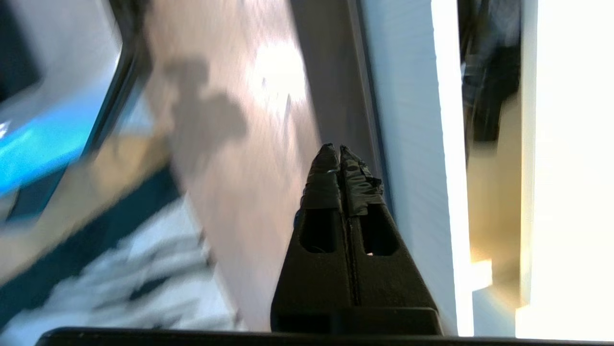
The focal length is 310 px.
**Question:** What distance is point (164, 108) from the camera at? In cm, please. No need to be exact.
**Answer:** 62

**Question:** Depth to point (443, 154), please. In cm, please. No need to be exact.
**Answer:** 31

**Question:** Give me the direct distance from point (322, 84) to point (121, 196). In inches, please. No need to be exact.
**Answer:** 19

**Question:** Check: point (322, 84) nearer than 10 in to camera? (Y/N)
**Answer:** N

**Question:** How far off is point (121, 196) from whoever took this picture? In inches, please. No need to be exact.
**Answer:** 25

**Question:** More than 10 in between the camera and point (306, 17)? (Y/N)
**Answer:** Y

